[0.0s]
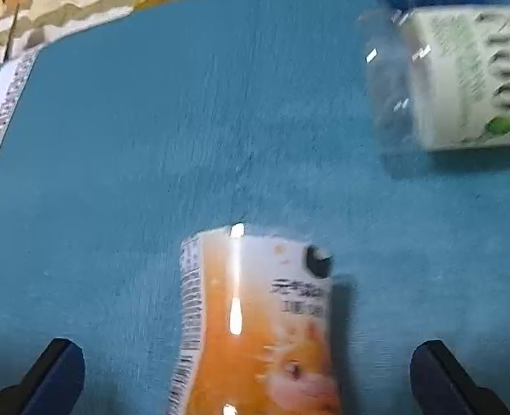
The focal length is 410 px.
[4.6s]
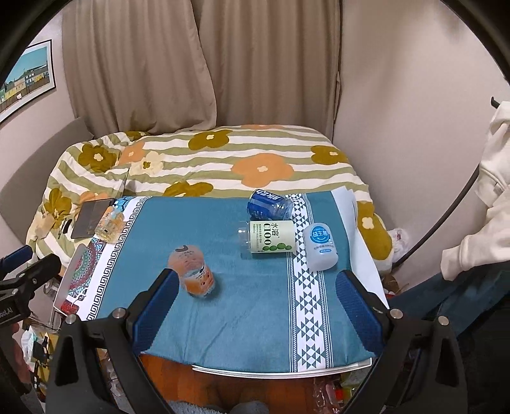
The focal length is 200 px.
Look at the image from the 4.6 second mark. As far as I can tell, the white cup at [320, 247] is 330mm from the camera.
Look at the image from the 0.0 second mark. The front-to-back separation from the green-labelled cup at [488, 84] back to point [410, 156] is 54mm.
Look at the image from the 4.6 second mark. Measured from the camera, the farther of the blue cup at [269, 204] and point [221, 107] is point [221, 107].
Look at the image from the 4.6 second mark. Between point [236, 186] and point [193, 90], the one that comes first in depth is point [236, 186].
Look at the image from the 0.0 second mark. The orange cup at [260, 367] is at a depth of 114mm.
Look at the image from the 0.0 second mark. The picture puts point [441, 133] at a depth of 148mm.
